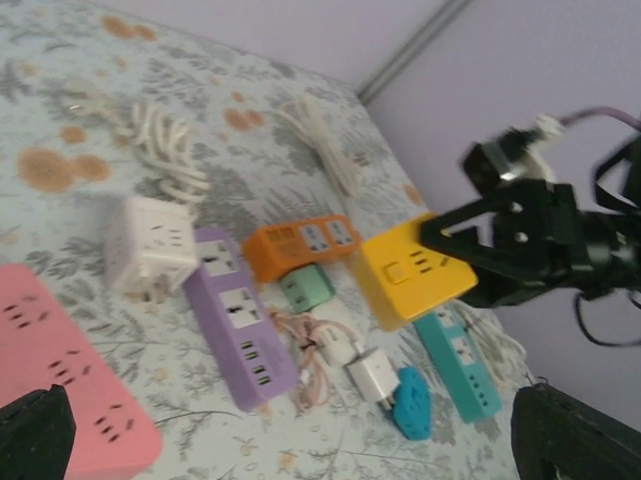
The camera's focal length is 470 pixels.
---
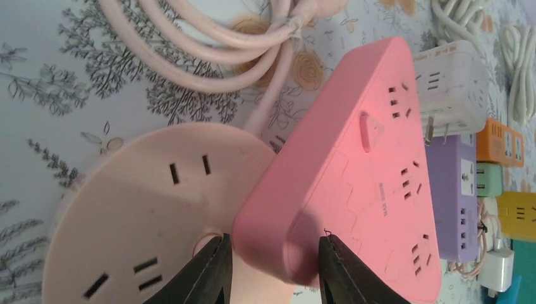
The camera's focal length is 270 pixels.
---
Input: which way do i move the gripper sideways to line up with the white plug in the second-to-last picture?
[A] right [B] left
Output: B
